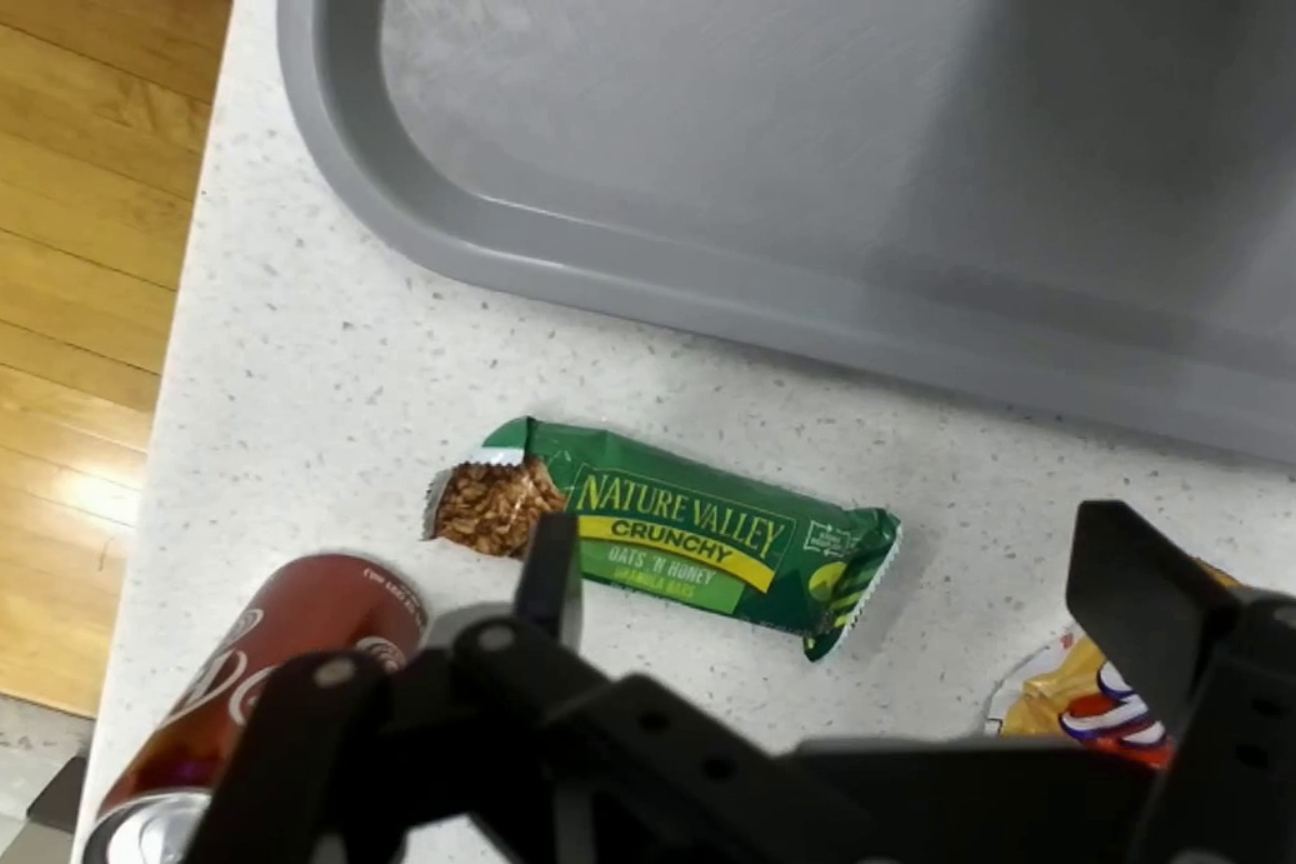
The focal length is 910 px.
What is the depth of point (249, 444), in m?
0.278
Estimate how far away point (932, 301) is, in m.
0.258
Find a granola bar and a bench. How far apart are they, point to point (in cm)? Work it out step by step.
Granola bar: at (710, 532), depth ≈ 26.4 cm
Bench: at (260, 411), depth ≈ 27.4 cm
Gap across the image ≈ 13.9 cm
Depth gap = 27.4 − 26.4 = 1.0 cm
Straight-line distance = √(gap across the image² + depth gap²) = √(13.9² + 1.0²) = 13.9 cm
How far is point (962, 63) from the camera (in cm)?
23.5
